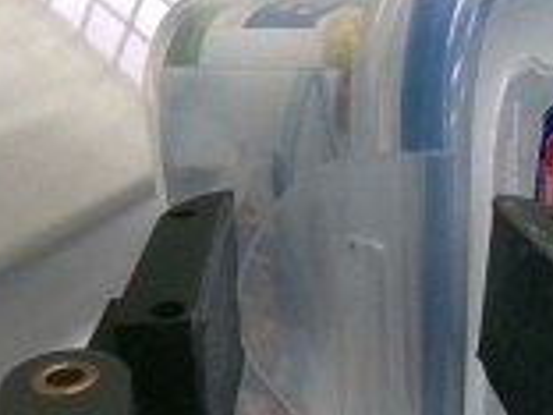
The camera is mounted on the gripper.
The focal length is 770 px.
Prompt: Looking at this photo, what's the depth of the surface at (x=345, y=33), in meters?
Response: 0.117 m.

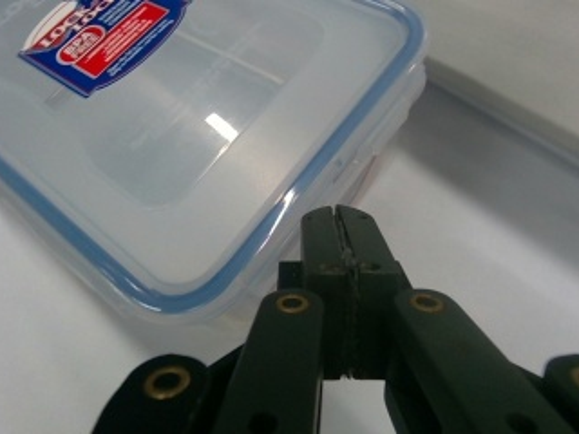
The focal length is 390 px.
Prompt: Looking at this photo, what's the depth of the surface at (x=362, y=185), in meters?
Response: 0.173 m.

